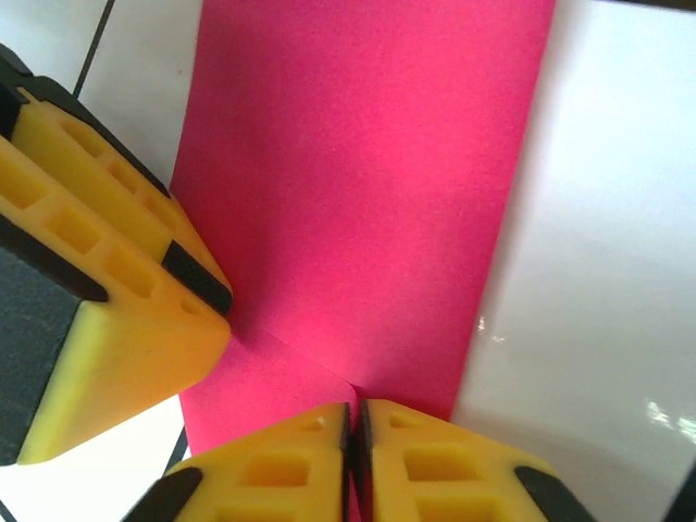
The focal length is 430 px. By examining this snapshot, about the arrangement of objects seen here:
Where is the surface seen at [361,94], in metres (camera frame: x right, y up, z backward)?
(0.003, 0.042, -0.105)

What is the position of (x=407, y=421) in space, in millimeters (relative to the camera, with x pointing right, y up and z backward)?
(11, -29, -79)

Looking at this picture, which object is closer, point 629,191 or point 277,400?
point 629,191

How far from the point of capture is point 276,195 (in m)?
0.112

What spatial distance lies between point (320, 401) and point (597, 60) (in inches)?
3.70

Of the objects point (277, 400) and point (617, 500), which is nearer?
point (617, 500)

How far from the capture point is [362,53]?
0.105 meters

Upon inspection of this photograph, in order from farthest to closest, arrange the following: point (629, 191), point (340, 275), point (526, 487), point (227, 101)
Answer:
point (227, 101), point (340, 275), point (629, 191), point (526, 487)

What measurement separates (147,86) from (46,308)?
0.325 ft

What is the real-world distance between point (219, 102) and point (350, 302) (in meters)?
0.071

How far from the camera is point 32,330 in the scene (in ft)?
0.210

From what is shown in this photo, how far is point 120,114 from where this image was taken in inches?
5.53

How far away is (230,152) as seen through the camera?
12.0 cm

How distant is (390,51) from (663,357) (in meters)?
0.086

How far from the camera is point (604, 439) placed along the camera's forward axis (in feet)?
0.258

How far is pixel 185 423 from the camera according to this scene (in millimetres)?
117

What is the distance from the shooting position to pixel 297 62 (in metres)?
0.114

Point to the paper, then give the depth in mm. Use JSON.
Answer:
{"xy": [359, 185], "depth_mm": 102}
